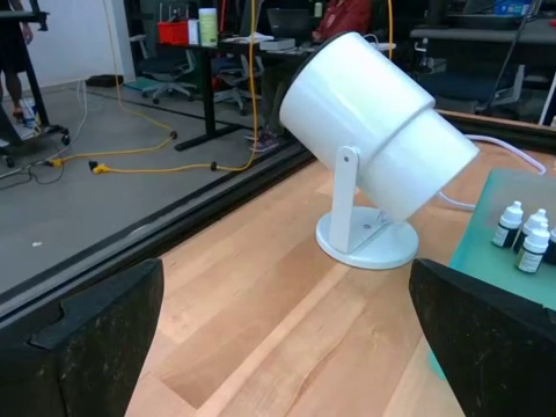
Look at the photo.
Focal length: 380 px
### What's the 3D distance the surface at x=160, y=180 to the surface at x=116, y=153?
approx. 0.589 m

### What's the 3D distance the surface at x=430, y=137 to the surface at x=327, y=307?
approx. 0.161 m

### Measured from the camera, is the surface at x=33, y=123 farther than the surface at x=219, y=334?
yep

### What is the distance between the camera and the surface at x=327, y=307?
approx. 0.318 m

